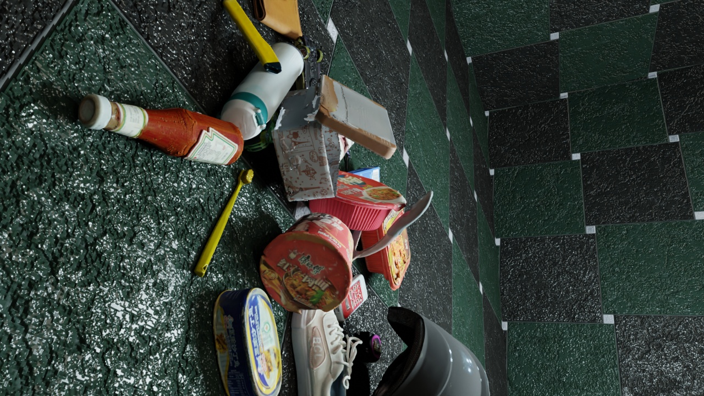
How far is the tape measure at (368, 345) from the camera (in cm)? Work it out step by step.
Opposite edges: (368, 331), (368, 363)
True size parallel to the image plane: about 6.3 cm
Size in the image = 363 - 331 = 32 px
Focal length: about 500 px
Depth = focal length * true size / size in the image = 500 * 6.3 / 32 = 98.4 cm
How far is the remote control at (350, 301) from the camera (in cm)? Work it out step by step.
Opposite edges: (364, 278), (338, 321)
True size parallel to the image plane: about 9.8 cm
Size in the image = sqrt((364 - 338)^2 + (321 - 278)^2) = 50 px
Depth = focal length * true size / size in the image = 500 * 9.8 / 50 = 98.0 cm
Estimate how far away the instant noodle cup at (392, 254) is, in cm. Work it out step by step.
Opposite edges: (388, 214), (399, 287)
True size parallel to the image plane: about 16.6 cm
Size in the image = sqrt((399 - 388)^2 + (287 - 214)^2) = 74 px
Depth = focal length * true size / size in the image = 500 * 16.6 / 74 = 112.2 cm
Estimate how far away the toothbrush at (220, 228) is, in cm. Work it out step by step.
Opposite edges: (249, 169), (198, 275)
True size parallel to the image plane: about 15.9 cm
Size in the image = sqrt((249 - 198)^2 + (275 - 169)^2) = 118 px
Depth = focal length * true size / size in the image = 500 * 15.9 / 118 = 67.4 cm
